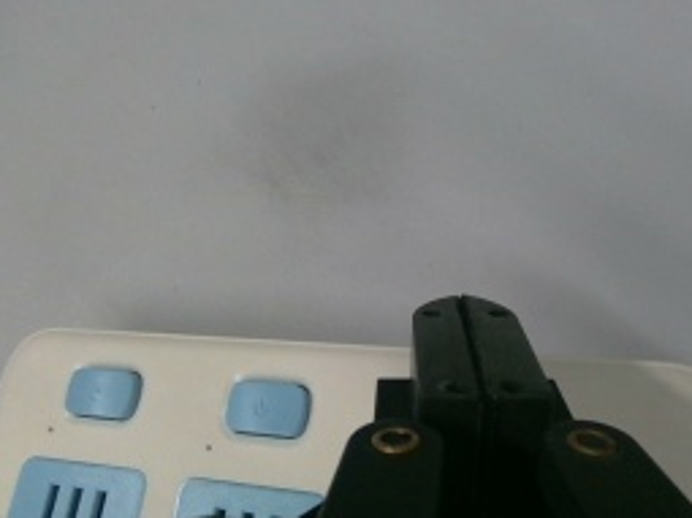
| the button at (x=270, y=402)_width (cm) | 1.2 |
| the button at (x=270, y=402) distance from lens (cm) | 12.7 |
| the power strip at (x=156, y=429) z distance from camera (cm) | 13.1 |
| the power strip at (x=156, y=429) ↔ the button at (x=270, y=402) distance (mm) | 28 |
